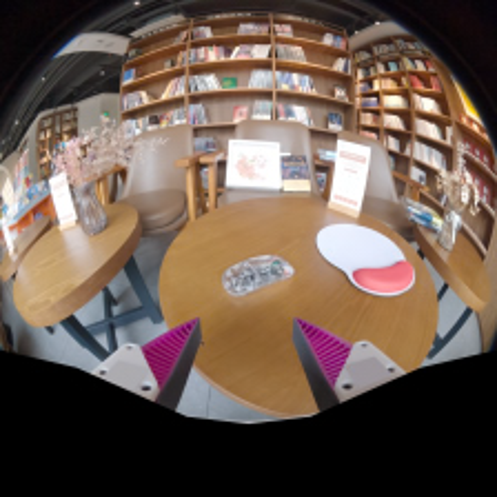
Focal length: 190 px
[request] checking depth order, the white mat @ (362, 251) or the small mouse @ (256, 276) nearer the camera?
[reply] small mouse
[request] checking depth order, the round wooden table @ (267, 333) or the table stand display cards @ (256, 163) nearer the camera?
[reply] round wooden table
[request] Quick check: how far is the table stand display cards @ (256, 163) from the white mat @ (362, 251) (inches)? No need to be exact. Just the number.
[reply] 32
